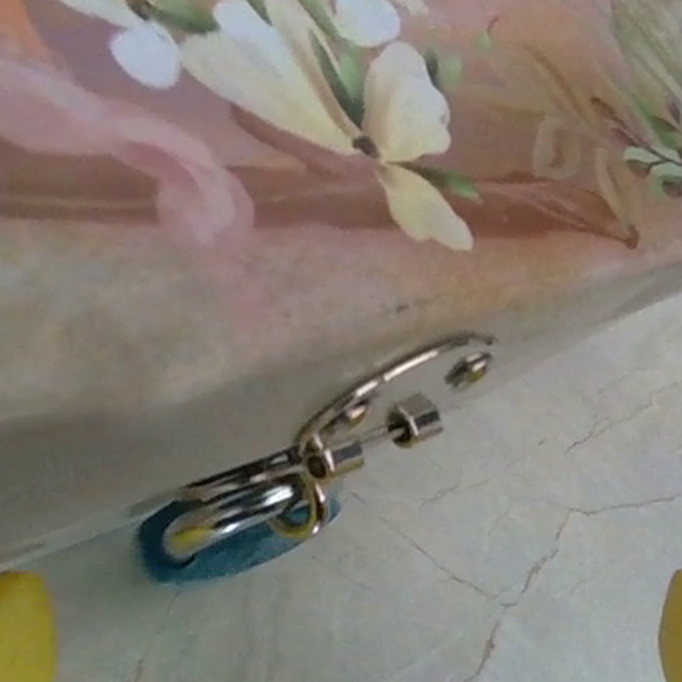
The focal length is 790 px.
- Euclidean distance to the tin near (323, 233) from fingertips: 4.9 cm
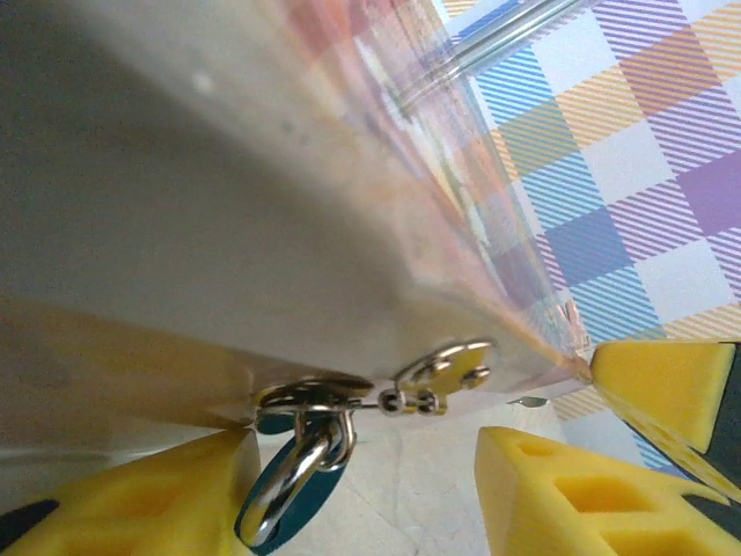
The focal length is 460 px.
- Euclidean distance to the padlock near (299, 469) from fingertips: 2.4 cm
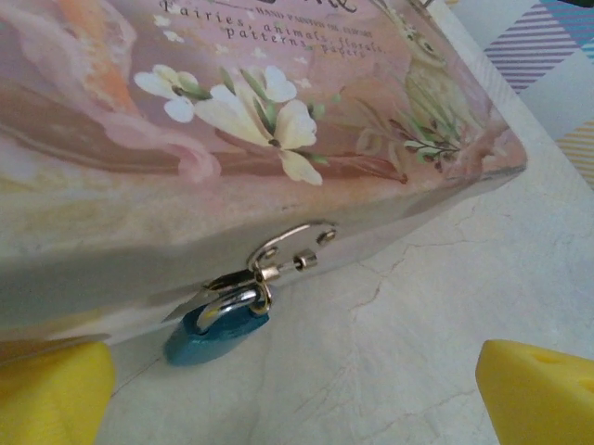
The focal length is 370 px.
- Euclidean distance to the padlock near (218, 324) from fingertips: 2.2 cm
